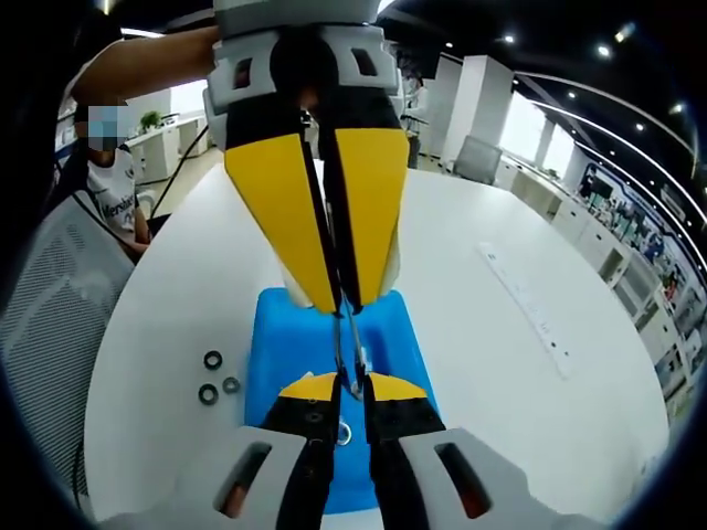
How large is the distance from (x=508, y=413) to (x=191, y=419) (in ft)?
0.966

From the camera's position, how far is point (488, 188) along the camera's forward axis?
0.808 m

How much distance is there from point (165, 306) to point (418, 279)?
32.0 centimetres

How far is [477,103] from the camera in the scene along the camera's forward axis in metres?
2.787

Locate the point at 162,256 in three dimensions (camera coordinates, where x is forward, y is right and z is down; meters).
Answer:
(0.256, -0.283, -0.019)

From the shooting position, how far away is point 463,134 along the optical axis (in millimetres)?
3223

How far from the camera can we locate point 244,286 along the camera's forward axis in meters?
0.248

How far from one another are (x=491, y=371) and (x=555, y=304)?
0.816 feet

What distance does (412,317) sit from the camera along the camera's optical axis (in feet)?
0.831

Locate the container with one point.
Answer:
(282, 353)

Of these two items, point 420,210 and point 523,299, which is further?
point 420,210

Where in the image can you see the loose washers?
[208,393]

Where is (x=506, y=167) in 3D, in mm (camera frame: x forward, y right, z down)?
(2291, 1893, -1292)

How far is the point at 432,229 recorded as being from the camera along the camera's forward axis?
420 millimetres

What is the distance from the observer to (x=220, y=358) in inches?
6.95

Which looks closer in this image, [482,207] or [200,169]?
[482,207]

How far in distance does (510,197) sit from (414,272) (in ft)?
2.711

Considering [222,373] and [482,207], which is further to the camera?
[482,207]

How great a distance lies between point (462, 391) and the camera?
0.616 feet
